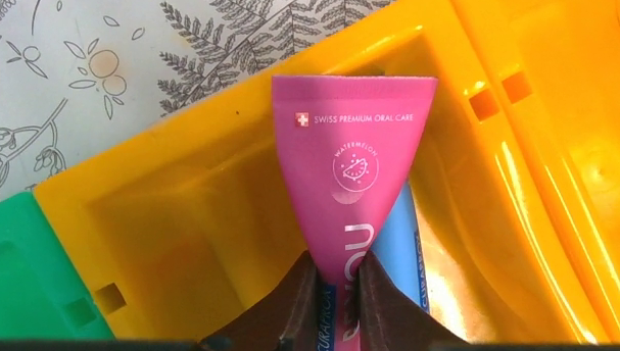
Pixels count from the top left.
Relative to the camera, the surface at (182, 238) sits at a depth of 16 cm.
The z-distance from the camera to the surface at (471, 251) is 16 cm.
The image puts the surface at (40, 250) at a depth of 12 cm.
The surface at (82, 293) lies at roughly 12 cm from the camera.
The distance from the surface at (40, 250) to the surface at (612, 222) is 22 cm.
As the crow flies, the surface at (573, 52) to the surface at (82, 293) is 21 cm.
